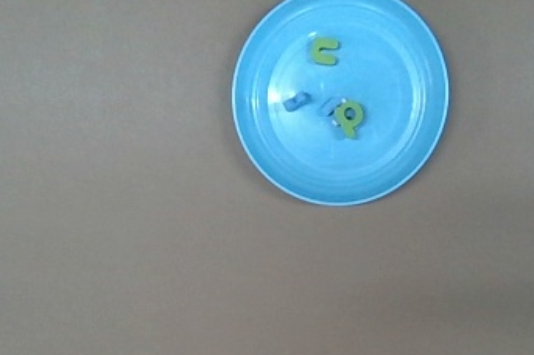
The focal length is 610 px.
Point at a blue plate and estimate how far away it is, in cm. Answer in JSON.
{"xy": [341, 89], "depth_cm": 57.4}
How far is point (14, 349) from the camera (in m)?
0.65
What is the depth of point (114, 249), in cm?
62.5
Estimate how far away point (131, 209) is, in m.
0.62
